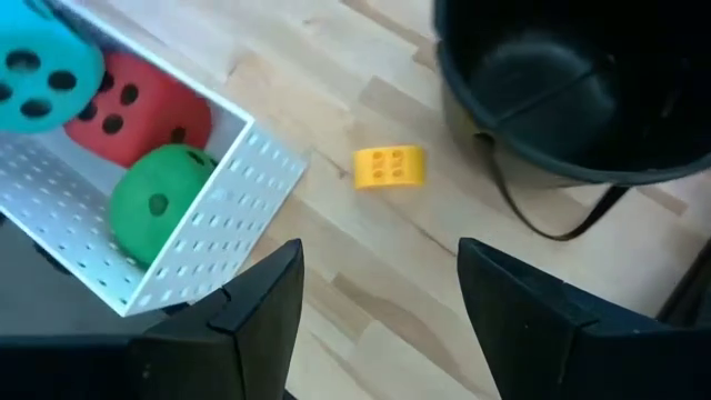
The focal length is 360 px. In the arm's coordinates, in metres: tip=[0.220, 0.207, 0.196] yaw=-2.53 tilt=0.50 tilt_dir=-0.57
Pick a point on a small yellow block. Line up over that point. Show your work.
Small yellow block: pixel (389, 166)
Going straight down, the gripper lands at: (414, 243)
Error right in the picture: about -0.019 m
Error up in the picture: about 0.065 m
Picture right, in the arm's axes = (cos(yaw), sin(yaw)) = (cos(-2.53), sin(-2.53)) = (-0.819, -0.574)
Picture up, in the arm's axes = (-sin(yaw), cos(yaw)) = (0.574, -0.819)
Move = error right * picture right + error up * picture up = -0.019 * (-0.819, -0.574) + 0.065 * (0.574, -0.819) = (0.053, -0.042) m
New position = tip + move = (0.220, 0.207) + (0.053, -0.042) = (0.273, 0.165) m
Length of the move = sqrt(0.053^2 + (-0.042)^2) = 0.068 m
Already lined up (within 0.02 m)? 0.068 >= 0.02, so no
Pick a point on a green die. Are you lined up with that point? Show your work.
Green die: pixel (157, 190)
Going straight down, the gripper lands at: (414, 243)
Error right in the picture: about -0.184 m
Error up in the picture: about 0.040 m
Picture right, in the arm's axes = (cos(yaw), sin(yaw)) = (cos(-2.53), sin(-2.53)) = (-0.819, -0.574)
Picture up, in the arm's axes = (-sin(yaw), cos(yaw)) = (0.574, -0.819)
Move = error right * picture right + error up * picture up = -0.184 * (-0.819, -0.574) + 0.040 * (0.574, -0.819) = (0.174, 0.073) m
New position = tip + move = (0.220, 0.207) + (0.174, 0.073) = (0.394, 0.280) m
Length of the move = sqrt(0.174^2 + 0.073^2) = 0.189 m
Lined up (within 0.02 m)? 0.189 >= 0.02, so no
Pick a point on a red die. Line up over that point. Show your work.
Red die: pixel (147, 112)
Going straight down, the gripper lands at: (414, 243)
Error right in the picture: about -0.197 m
Error up in the picture: about 0.100 m
Picture right, in the arm's axes = (cos(yaw), sin(yaw)) = (cos(-2.53), sin(-2.53)) = (-0.819, -0.574)
Picture up, in the arm's axes = (-sin(yaw), cos(yaw)) = (0.574, -0.819)
Move = error right * picture right + error up * picture up = -0.197 * (-0.819, -0.574) + 0.100 * (0.574, -0.819) = (0.219, 0.031) m
New position = tip + move = (0.220, 0.207) + (0.219, 0.031) = (0.439, 0.238) m
Length of the move = sqrt(0.219^2 + 0.031^2) = 0.221 m
Already lined up (within 0.02 m)? 0.221 >= 0.02, so no
